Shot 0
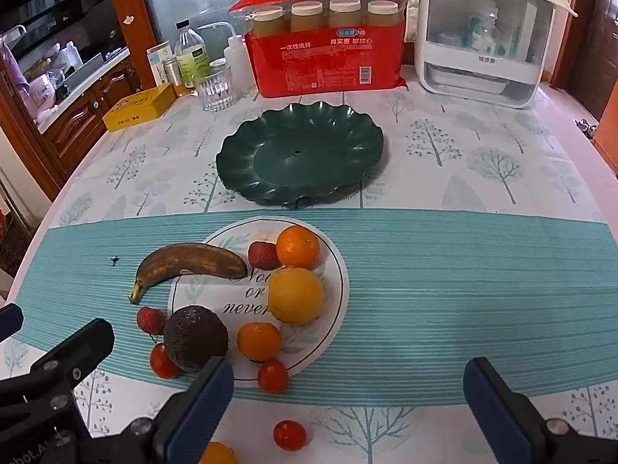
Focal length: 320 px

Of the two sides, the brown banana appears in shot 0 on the left.
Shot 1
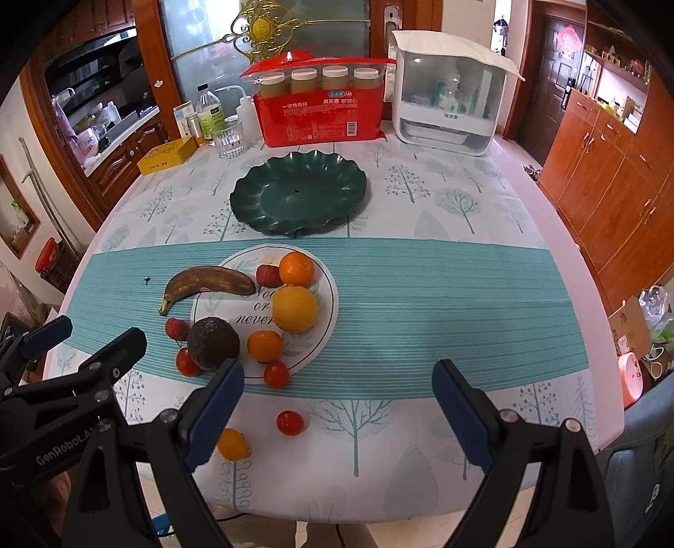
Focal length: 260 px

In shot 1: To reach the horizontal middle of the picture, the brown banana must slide right.
